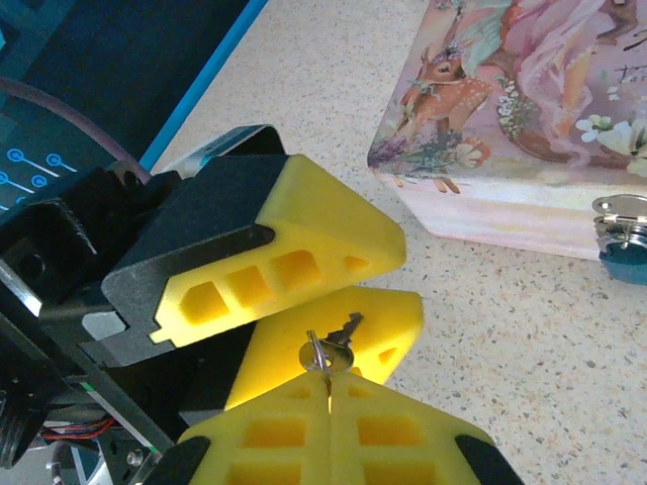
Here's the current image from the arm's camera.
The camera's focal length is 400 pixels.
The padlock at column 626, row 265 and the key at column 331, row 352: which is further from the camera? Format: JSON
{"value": "padlock"}

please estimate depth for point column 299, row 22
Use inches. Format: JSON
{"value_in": 19.8}

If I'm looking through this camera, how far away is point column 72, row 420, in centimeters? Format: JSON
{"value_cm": 36.5}

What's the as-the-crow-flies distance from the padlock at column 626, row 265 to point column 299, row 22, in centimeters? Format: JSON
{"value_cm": 47.2}

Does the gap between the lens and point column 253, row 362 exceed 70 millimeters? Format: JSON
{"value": true}

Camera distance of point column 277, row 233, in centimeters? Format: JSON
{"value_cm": 8.6}

